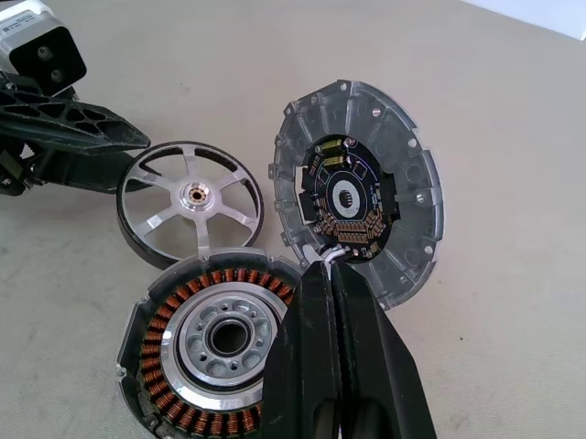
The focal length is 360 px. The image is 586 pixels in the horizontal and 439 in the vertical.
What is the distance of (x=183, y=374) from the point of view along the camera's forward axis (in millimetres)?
144

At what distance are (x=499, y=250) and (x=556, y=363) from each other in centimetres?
7.2

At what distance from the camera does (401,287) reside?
124 mm

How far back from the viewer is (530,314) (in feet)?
0.626

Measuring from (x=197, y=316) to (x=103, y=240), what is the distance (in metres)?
0.100

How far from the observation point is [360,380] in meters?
0.061

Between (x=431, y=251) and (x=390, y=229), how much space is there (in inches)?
0.76

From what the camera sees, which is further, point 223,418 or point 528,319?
point 528,319

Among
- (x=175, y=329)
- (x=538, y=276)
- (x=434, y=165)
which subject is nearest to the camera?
(x=434, y=165)

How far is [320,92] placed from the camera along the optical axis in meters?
0.136

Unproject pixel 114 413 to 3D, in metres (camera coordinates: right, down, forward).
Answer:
(-0.074, 0.082, 0.152)

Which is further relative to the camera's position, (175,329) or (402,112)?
(175,329)

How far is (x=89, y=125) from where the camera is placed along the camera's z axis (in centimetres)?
18.9

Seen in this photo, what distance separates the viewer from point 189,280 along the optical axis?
17.4 centimetres

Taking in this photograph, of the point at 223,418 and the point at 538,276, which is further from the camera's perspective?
the point at 538,276

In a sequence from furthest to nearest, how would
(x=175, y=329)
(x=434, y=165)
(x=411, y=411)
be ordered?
1. (x=175, y=329)
2. (x=434, y=165)
3. (x=411, y=411)

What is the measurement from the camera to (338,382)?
0.202ft

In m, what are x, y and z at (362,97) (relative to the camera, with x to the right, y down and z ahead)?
(0.025, -0.042, 0.122)

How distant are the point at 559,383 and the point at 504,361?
0.024m

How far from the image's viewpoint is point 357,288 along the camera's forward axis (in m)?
0.082

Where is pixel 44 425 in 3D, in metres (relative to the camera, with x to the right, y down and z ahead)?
(-0.101, 0.085, 0.147)

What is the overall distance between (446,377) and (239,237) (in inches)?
5.20

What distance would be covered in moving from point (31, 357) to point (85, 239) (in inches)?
2.90
